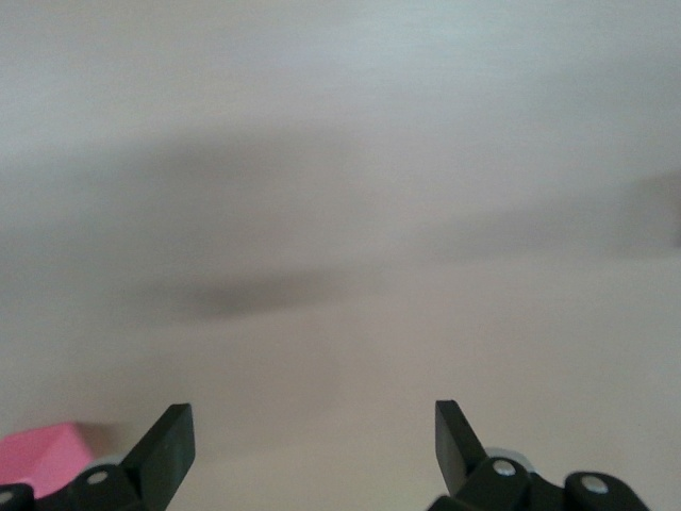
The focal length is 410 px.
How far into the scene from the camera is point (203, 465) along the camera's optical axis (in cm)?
39.3

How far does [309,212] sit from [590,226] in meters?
0.226

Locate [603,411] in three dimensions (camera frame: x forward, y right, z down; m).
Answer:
(0.403, 0.257, 0.152)

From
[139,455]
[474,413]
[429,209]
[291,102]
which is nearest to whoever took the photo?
[139,455]

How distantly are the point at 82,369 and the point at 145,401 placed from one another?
58 millimetres

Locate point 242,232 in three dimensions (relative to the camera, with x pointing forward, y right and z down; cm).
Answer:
(31.2, -7.6, -1.9)

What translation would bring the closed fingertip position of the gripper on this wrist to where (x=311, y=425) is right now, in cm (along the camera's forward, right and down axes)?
(22.0, -1.9, 9.7)

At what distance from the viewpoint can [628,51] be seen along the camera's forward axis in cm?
28.4

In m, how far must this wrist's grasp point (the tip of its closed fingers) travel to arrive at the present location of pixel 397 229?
0.183

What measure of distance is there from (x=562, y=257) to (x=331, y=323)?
0.651 feet

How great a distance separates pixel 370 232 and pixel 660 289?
0.262 m

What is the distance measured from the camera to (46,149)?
0.921 feet

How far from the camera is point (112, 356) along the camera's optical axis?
1.124 ft

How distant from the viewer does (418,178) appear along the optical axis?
306mm

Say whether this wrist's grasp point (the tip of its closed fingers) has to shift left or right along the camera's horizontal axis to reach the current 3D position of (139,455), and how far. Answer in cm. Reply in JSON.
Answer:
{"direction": "left", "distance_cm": 4.6}

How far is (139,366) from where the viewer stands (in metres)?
0.348

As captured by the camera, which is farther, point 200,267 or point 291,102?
point 200,267

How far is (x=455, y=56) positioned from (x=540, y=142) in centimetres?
8.9

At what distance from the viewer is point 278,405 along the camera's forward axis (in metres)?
0.372

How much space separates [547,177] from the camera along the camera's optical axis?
312mm

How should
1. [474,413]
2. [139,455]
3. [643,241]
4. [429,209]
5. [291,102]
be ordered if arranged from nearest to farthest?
[139,455], [291,102], [429,209], [643,241], [474,413]

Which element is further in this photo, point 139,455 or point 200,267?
point 200,267

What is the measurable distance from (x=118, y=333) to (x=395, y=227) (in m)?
0.241

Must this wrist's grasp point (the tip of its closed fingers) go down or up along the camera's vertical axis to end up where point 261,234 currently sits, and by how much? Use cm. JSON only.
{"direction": "up", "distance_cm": 7.7}

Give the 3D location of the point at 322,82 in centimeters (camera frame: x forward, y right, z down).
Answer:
(27.8, -1.4, -11.8)

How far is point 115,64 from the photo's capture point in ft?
0.869
